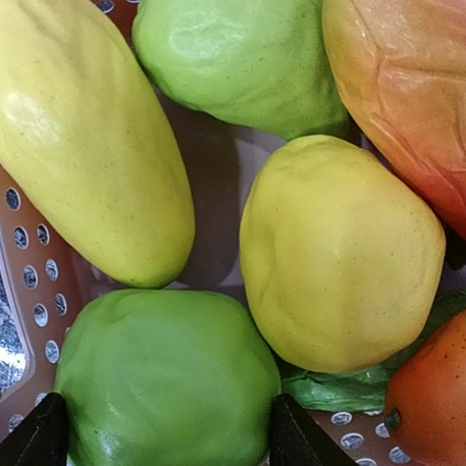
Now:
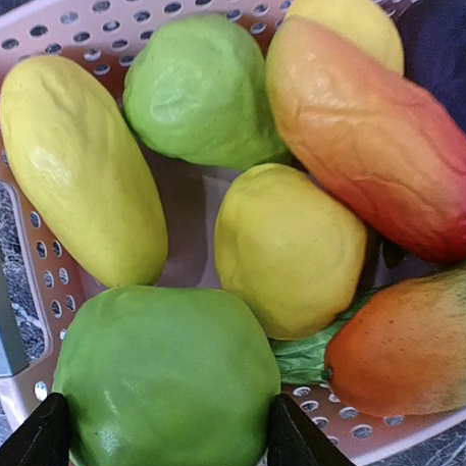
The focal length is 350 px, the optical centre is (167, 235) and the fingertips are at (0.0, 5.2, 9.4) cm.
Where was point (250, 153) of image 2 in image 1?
[299, 116]
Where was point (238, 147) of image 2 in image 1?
[285, 104]
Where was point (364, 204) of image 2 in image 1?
[456, 204]
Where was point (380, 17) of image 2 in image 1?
out of view
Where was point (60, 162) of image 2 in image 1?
[46, 110]
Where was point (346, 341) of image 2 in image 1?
[423, 380]
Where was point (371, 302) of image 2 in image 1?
[458, 329]
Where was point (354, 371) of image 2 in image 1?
[432, 422]
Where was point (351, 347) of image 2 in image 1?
[431, 390]
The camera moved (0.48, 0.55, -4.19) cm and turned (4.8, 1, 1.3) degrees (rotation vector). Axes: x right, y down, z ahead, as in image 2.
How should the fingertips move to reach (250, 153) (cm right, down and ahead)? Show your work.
In image 1: (299, 116)
Lens distortion: too large to triangulate
Depth ≈ 14.5 cm
Right of the camera ≈ 3.6 cm
Down from the camera ≈ -3.6 cm
Offset = (right, down, depth) − fingertips = (3.6, -3.6, 14.5) − (0.0, 5.2, 9.4) = (3.6, -8.8, 5.1) cm
Between the fingers? no
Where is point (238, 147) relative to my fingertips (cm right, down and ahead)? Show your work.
In image 1: (285, 104)
Lens distortion: too large to triangulate
Depth ≈ 14.0 cm
Right of the camera ≈ 2.9 cm
Down from the camera ≈ -3.7 cm
Offset = (right, down, depth) − fingertips = (2.9, -3.7, 14.0) − (0.0, 5.2, 9.4) = (2.9, -8.9, 4.6) cm
Between the fingers? no
